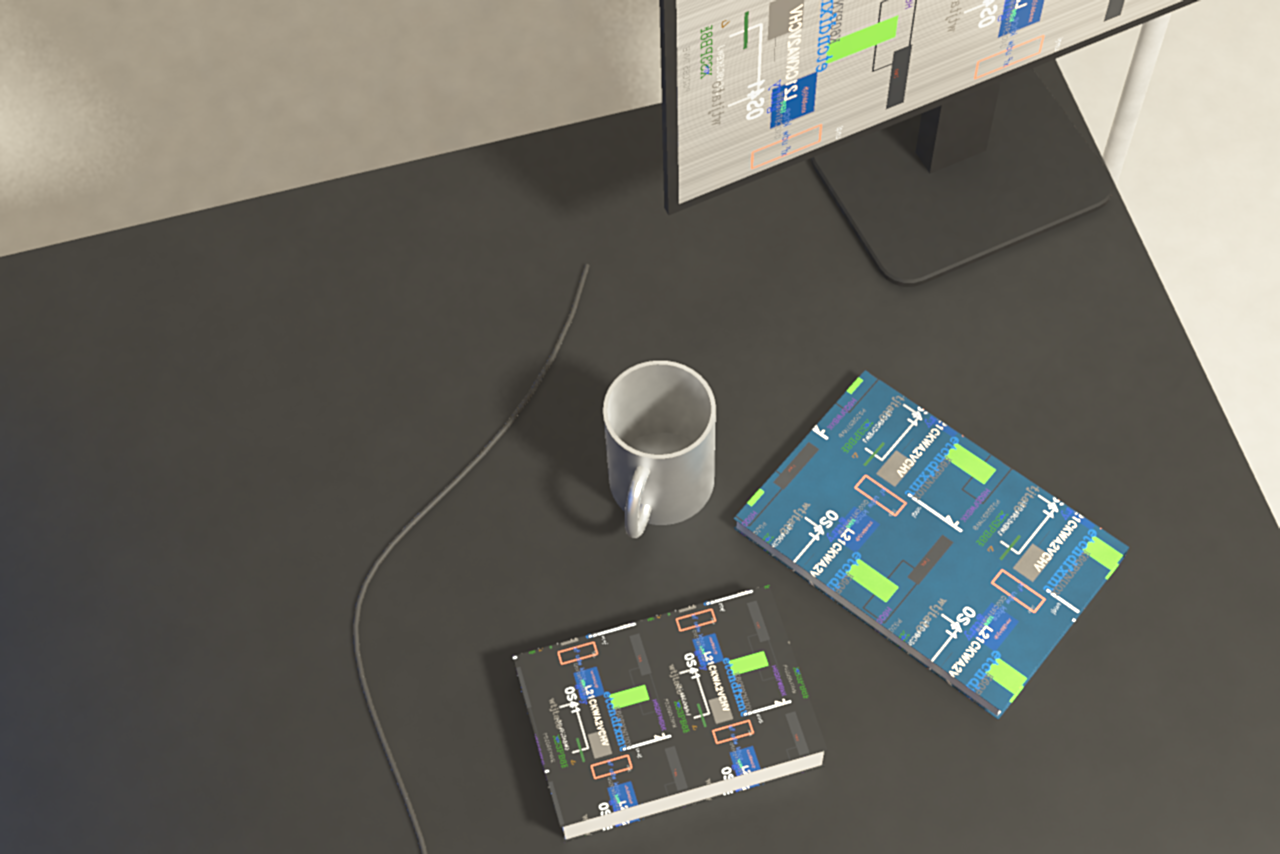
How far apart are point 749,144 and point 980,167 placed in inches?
10.79

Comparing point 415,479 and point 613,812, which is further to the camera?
point 415,479

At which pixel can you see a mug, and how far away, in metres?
(659, 426), 1.560 metres

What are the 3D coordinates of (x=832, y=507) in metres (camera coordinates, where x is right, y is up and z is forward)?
(0.148, -0.062, 1.518)

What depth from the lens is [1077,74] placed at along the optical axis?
266.2 cm

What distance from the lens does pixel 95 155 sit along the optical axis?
263.8cm

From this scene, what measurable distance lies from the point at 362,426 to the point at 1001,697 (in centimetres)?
54.4

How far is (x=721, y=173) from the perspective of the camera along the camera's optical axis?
4.965 feet

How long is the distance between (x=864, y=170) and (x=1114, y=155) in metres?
0.918

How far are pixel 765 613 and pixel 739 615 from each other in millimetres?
19

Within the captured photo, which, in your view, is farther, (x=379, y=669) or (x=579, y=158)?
(x=579, y=158)

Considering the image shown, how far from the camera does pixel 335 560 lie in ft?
5.010

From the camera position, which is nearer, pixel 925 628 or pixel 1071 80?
pixel 925 628

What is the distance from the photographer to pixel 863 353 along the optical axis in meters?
1.604

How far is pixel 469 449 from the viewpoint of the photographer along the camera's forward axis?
1.571m

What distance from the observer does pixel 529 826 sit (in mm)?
1422

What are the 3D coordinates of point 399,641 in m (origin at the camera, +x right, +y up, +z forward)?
(-0.182, -0.162, 1.493)

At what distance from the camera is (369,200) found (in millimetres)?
1689
